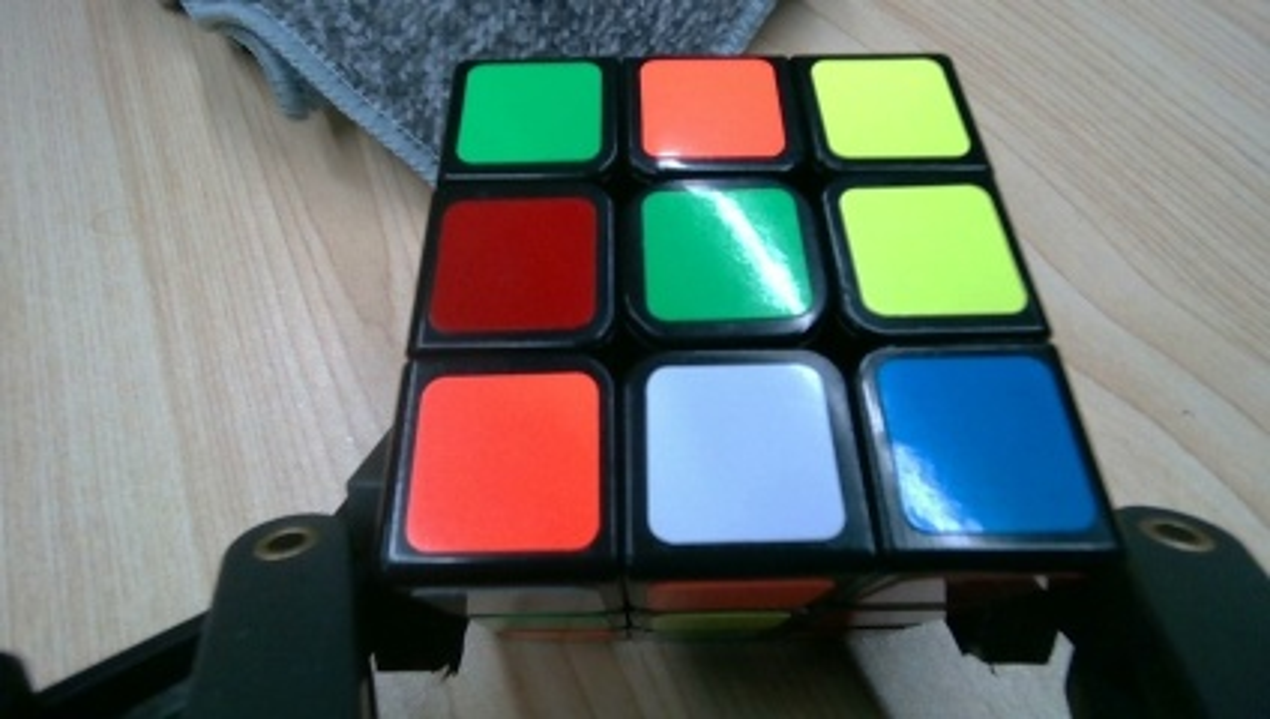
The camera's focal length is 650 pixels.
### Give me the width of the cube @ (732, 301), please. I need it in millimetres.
18mm

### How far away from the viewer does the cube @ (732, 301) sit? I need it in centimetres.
7cm.

